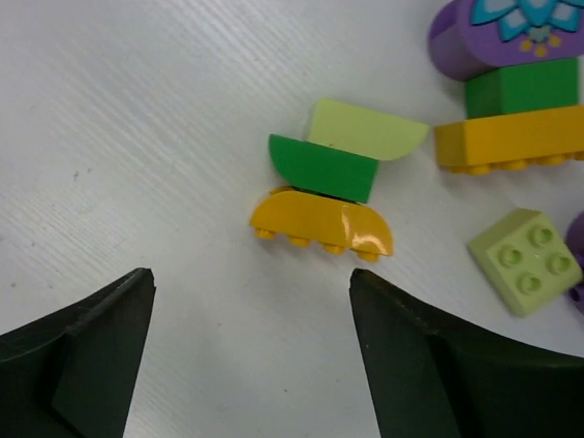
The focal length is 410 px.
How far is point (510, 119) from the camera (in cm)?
16.5
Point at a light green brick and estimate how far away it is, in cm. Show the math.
Position in the image: (523, 255)
Opposite edges: (500, 221), (552, 299)
Size in the image = √((552 − 500)² + (299 − 221)²) = 94 px
Physical size ≈ 4.3 cm
Depth = focal length × physical size / size in the image = 410 × 4.3 / 94 = 18.8 cm
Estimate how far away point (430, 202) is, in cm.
20.1
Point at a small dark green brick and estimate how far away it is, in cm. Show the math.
Position in the image: (544, 85)
Opposite edges: (519, 66), (525, 111)
Size in the image = √((525 − 519)² + (111 − 66)²) = 45 px
Physical size ≈ 1.8 cm
Depth = focal length × physical size / size in the image = 410 × 1.8 / 45 = 16.4 cm
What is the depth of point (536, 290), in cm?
18.4
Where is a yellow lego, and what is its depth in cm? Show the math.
Position in the image: (512, 142)
Opposite edges: (507, 115), (515, 169)
Size in the image = √((515 − 507)² + (169 − 115)²) = 55 px
Physical size ≈ 2.3 cm
Depth = focal length × physical size / size in the image = 410 × 2.3 / 55 = 17.1 cm
